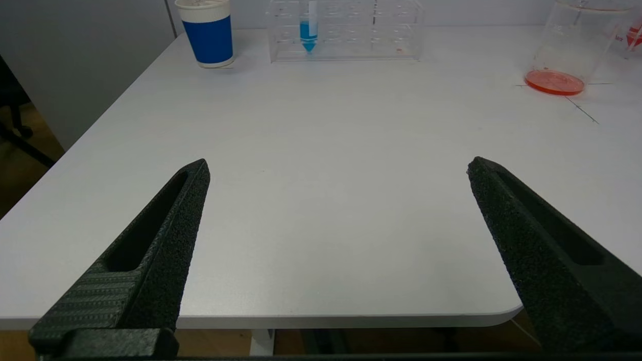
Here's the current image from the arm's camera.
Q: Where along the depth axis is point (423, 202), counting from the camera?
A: 294 millimeters
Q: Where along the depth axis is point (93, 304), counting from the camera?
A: 67 millimeters
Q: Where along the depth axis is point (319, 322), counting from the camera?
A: 223 millimeters
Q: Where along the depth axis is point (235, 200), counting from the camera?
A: 300 millimeters
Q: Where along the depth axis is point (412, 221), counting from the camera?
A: 278 millimeters
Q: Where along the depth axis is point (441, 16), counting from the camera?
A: 649 millimeters
